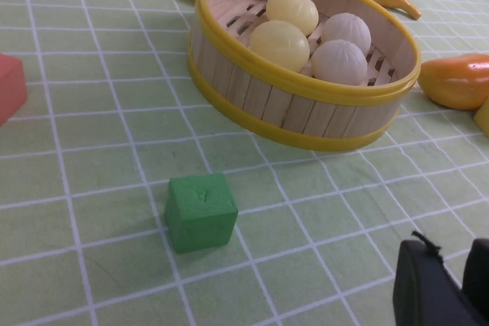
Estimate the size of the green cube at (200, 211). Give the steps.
Real span: about 4.7 cm
Endpoints: (193, 175), (207, 248)
Span in pixels = sqrt((207 - 193)^2 + (248 - 175)^2) = 74 px
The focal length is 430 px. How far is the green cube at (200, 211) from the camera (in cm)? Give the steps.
Distance from the camera = focal length * real span / span in pixels = 430 * 4.7 / 74 = 27.3 cm
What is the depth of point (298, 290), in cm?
27.7
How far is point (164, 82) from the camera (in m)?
0.387
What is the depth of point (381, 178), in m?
0.380
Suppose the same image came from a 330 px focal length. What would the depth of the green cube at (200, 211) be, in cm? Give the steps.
Distance from the camera = focal length * real span / span in pixels = 330 * 4.7 / 74 = 21.0 cm
